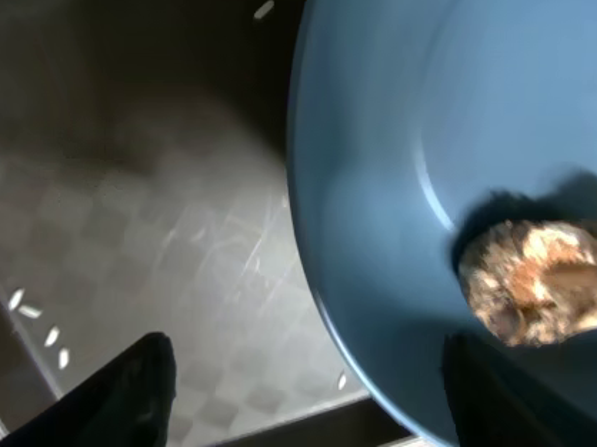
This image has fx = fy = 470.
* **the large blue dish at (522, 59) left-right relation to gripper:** right
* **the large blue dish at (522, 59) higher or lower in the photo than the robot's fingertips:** higher
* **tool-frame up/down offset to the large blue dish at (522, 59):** up: 4.7 centimetres
